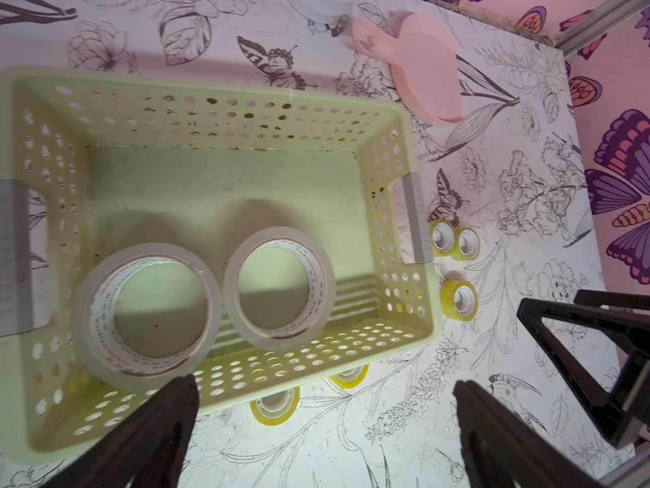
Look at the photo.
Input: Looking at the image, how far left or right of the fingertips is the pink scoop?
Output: 130 mm to the right
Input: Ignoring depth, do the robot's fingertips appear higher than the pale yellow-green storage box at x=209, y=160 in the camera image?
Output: No
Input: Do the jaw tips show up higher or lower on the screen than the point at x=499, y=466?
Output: Higher
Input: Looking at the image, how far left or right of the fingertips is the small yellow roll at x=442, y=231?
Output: 157 mm to the right
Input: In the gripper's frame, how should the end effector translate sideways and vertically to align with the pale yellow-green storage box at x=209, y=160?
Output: 115 mm to the left, 31 mm up
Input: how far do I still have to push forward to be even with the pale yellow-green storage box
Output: 213 mm
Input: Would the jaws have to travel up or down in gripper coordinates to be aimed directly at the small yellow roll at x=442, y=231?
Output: Down
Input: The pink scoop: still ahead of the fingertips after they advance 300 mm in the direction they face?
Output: Yes
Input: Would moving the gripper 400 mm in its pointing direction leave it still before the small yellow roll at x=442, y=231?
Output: No
